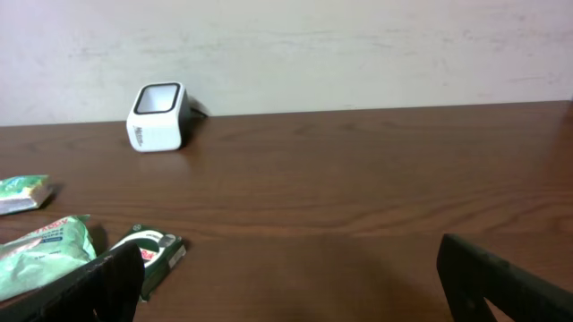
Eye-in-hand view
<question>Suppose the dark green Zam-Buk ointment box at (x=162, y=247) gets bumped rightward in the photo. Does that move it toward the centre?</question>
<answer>Yes</answer>
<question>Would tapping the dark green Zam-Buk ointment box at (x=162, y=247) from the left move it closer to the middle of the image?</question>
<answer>Yes</answer>
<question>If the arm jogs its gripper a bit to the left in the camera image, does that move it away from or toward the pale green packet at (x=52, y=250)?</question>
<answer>Toward</answer>
